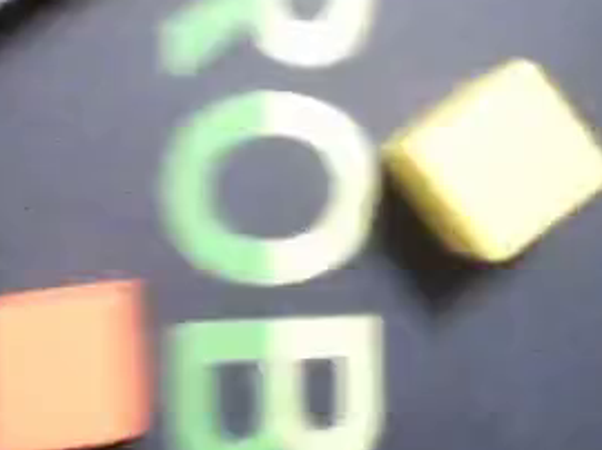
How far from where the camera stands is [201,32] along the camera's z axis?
15.4 centimetres

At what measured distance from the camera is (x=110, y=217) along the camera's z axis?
0.15m

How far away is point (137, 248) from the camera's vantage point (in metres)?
0.15

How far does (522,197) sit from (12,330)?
0.293ft

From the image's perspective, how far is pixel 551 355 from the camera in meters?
0.17

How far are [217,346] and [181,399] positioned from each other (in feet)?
0.04

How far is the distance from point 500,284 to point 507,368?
0.058 feet

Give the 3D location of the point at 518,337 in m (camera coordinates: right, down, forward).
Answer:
(0.045, 0.023, 0.166)

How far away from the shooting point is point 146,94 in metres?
0.15

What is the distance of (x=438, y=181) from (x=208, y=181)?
4.7cm

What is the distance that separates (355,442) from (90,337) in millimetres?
62

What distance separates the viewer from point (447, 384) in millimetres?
164

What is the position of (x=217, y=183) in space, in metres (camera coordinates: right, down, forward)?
(-0.017, -0.008, 0.156)

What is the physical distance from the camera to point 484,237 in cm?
13.6

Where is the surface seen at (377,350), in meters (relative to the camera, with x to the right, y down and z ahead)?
(0.016, 0.026, 0.161)

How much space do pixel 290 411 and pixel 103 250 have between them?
5.0 cm

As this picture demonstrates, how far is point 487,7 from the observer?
16.4 cm

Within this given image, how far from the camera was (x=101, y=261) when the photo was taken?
15.2cm
